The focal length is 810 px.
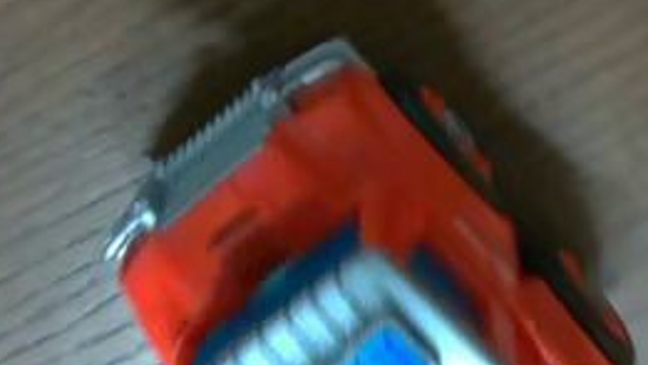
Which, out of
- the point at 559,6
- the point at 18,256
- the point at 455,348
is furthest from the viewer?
the point at 18,256

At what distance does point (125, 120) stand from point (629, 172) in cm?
10.1

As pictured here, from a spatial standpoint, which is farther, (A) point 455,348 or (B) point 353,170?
(B) point 353,170

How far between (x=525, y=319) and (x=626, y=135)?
0.192 ft

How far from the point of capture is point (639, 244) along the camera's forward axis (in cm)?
16.5

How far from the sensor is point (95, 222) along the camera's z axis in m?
0.17

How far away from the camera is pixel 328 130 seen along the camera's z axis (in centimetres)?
12.3

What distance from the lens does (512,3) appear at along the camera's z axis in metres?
0.15

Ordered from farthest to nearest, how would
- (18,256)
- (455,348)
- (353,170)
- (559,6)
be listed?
1. (18,256)
2. (559,6)
3. (353,170)
4. (455,348)

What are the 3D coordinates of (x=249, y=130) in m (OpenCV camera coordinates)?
(-0.011, -0.008, 0.129)

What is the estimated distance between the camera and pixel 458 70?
6.12 inches

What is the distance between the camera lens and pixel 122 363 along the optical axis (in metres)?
0.18

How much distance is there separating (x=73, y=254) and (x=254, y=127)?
63 mm

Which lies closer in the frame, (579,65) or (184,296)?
(184,296)

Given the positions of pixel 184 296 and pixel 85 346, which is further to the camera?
pixel 85 346

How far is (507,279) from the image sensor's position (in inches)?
4.81

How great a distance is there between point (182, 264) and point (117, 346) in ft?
0.21

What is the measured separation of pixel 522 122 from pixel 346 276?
7.2cm

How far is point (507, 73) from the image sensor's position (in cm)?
15.5

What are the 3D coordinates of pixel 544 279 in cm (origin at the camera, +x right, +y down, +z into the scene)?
(3.9, 1.7, 13.6)

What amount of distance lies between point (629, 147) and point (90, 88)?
107mm

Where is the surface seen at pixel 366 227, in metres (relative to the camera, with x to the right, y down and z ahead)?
(0.006, 0.006, 0.109)

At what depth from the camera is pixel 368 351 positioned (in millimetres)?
98
